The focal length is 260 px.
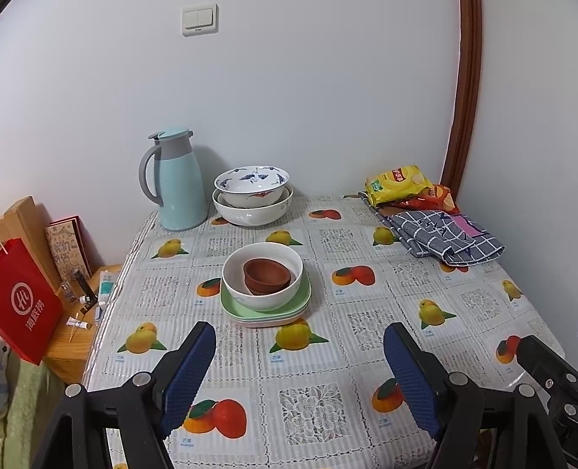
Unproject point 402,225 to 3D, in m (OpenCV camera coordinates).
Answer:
(0.256, -0.023, 0.557)

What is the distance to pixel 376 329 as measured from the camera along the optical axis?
1.225 ft

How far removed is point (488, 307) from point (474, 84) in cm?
69.3

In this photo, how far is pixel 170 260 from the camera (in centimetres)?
50.8

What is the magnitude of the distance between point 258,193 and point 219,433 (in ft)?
1.486

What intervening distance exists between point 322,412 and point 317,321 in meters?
0.150

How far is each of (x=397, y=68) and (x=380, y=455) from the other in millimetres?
868

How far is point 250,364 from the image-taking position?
1.063 ft

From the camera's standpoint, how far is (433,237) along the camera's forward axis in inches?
19.19

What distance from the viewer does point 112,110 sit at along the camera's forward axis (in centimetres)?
53.7

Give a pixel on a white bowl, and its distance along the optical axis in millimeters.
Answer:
(261,297), 341 millimeters

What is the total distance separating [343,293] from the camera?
442 millimetres

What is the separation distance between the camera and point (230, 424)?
0.250m

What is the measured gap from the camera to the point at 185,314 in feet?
1.299

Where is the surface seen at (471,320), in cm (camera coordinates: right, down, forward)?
(33.3, 15.0, 37.4)

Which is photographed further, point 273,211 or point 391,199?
point 391,199

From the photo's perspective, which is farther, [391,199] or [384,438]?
[391,199]

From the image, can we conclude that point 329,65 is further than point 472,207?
No
